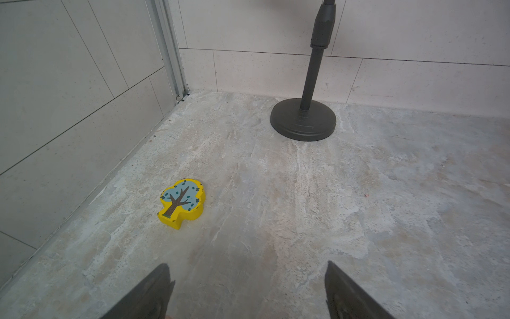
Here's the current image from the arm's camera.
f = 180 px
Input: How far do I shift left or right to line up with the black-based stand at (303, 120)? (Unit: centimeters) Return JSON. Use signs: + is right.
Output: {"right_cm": 9.4}
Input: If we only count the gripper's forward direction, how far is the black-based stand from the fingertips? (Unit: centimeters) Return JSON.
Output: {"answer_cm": 23.9}
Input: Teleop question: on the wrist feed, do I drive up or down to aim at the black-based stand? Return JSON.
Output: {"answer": "up"}
